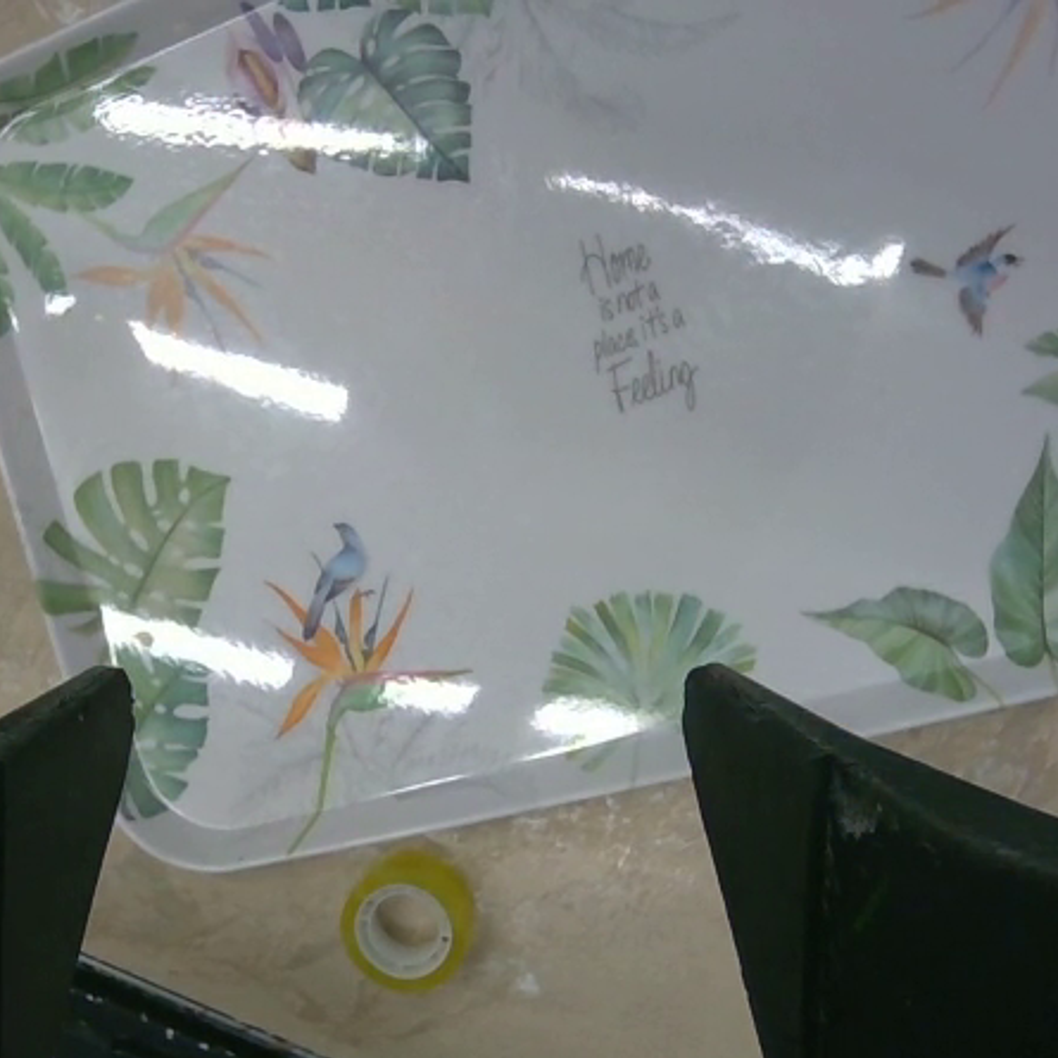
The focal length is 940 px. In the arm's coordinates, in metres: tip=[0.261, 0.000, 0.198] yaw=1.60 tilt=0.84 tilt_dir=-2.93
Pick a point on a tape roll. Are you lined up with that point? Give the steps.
Tape roll: pixel (414, 880)
Going straight down, the gripper lands at: (516, 590)
Gap right in the image: about -0.036 m
Gap up in the image: about -0.105 m
Image right, in the arm's axes = (cos(yaw), sin(yaw)) = (cos(1.60), sin(1.60)) = (-0.029, 1.000)
Image up, in the arm's axes = (-sin(yaw), cos(yaw)) = (-1.000, -0.029)
Move = gap right * image right + gap up * image up = -0.036 * (-0.029, 1.000) + (-0.105) * (-1.000, -0.029) = (0.106, -0.033) m
New position = tip + move = (0.261, 0.000) + (0.106, -0.033) = (0.367, -0.033) m
Distance to move = sqrt(0.106^2 + (-0.033)^2) = 0.111 m
Lined up (within 0.02 m)? 0.111 >= 0.02, so no
